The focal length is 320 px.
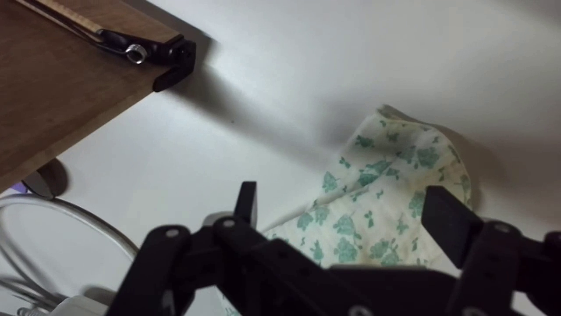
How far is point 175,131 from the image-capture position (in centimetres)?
25.6

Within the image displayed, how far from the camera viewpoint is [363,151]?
0.220 metres

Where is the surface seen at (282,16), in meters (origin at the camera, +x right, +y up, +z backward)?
(0.000, 0.095, -0.213)

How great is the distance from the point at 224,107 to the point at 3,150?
0.133m

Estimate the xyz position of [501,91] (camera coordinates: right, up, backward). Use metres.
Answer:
(0.137, 0.043, -0.201)

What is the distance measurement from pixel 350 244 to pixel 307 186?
66mm

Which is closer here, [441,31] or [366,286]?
[366,286]

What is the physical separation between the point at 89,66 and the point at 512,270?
22.1cm

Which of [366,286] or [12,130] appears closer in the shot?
[366,286]

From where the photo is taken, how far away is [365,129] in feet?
0.696

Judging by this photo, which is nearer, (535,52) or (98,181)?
(535,52)

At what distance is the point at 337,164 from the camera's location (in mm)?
229

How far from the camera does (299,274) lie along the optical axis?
0.084m

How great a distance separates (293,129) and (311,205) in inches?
2.37

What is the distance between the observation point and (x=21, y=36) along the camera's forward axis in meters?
0.187

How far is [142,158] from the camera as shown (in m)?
0.270

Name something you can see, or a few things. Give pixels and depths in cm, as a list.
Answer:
- cloth (373,210): 19.5 cm
- worktop (285,56): 22.1 cm

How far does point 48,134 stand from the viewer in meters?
0.151
